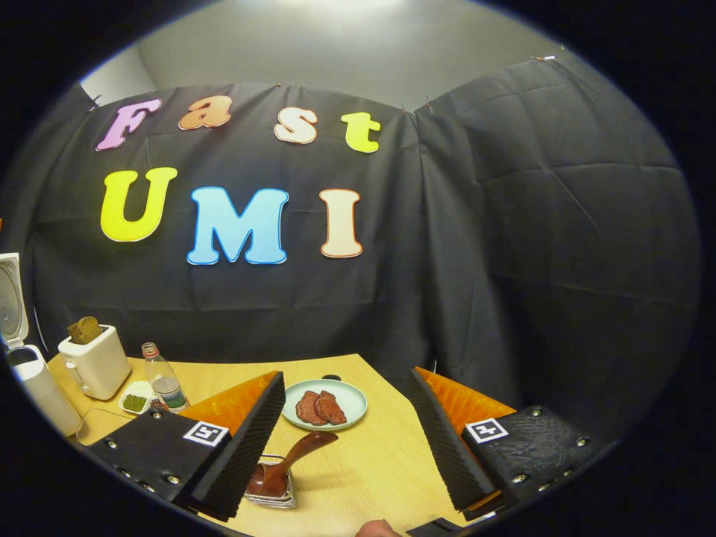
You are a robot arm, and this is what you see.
<question>Between the spot at pixel (418, 298) and the spot at pixel (189, 377), which is at greater depth?</question>
<answer>The spot at pixel (418, 298)</answer>
<question>I want to know how far the spot at pixel (451, 203) is from the spot at pixel (397, 196).</question>
<answer>22.5 cm</answer>
<question>i need the depth for the spot at pixel (406, 285)</question>
<answer>88.1 cm</answer>
<question>The spot at pixel (451, 203) is how far from the camera?</question>
<answer>85.6 cm</answer>
